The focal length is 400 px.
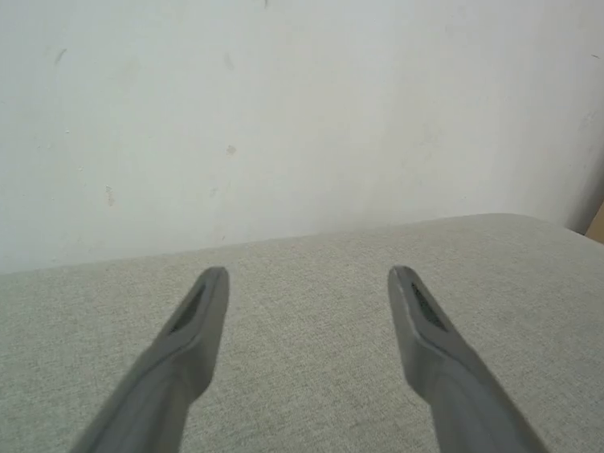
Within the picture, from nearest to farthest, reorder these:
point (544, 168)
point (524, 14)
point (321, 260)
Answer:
point (321, 260)
point (524, 14)
point (544, 168)

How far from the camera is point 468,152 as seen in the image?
24.92 inches

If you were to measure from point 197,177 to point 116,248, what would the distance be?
117 millimetres

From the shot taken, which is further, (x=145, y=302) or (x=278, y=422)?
(x=145, y=302)

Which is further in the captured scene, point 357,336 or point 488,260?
point 488,260

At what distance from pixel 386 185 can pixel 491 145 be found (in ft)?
0.725

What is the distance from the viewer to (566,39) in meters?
0.605

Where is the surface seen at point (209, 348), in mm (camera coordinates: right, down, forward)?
(-19, 24, 80)

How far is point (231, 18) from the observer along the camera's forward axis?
1.225 ft

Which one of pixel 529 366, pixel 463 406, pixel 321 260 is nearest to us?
pixel 463 406

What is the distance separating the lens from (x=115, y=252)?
1.442 feet

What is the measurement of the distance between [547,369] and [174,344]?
0.751 feet

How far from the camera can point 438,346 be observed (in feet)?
0.244

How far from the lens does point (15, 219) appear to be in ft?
1.238

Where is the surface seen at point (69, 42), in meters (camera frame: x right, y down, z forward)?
(-0.191, -0.151, 0.325)

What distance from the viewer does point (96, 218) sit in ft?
1.355

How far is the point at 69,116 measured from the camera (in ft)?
1.162

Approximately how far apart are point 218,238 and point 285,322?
0.274 metres

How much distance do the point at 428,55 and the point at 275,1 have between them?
222 mm

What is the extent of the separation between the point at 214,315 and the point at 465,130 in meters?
0.608

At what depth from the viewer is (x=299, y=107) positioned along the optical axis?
0.454 metres

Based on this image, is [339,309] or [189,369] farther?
[339,309]

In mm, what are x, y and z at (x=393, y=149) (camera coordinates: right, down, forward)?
(129, -109, 554)
